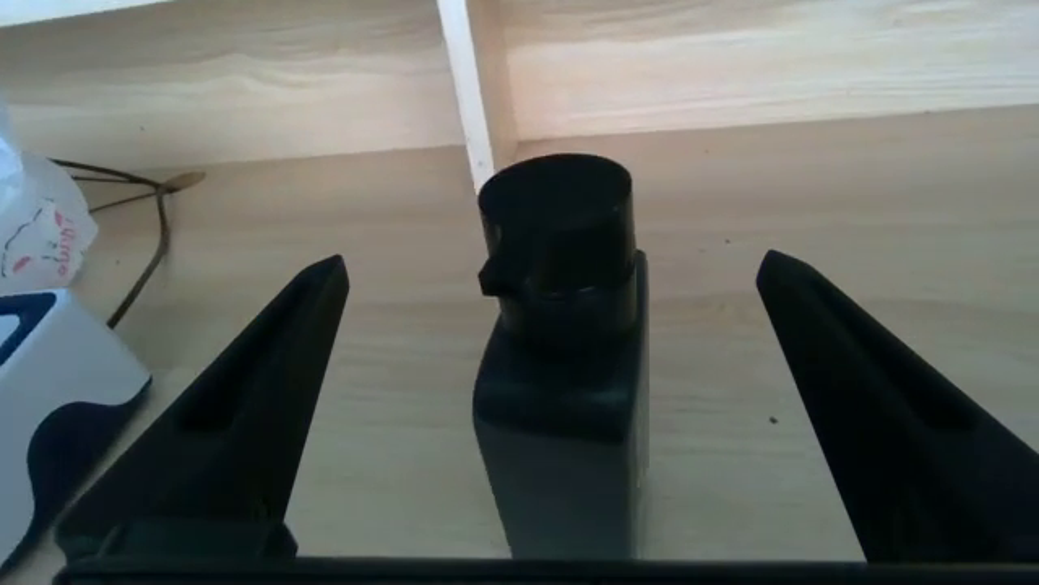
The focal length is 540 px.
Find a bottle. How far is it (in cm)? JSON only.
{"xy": [559, 390], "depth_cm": 11.4}
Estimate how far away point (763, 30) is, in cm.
35.4
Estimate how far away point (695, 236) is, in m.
0.32
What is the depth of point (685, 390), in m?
0.24
